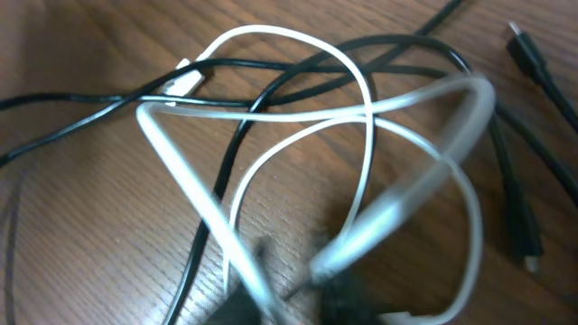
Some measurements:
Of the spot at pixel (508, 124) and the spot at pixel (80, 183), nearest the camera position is the spot at pixel (508, 124).
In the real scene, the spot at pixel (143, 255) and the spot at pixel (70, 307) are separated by 0.046 meters, point to point.
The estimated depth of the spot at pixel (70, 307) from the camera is 0.149 meters.
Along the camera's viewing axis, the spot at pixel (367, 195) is 0.138 meters out.
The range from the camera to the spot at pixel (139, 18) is 0.189 meters.
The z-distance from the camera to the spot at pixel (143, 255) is 0.150 meters.
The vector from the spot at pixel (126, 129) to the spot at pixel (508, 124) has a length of 0.200 meters.
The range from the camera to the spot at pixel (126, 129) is 0.170 meters.
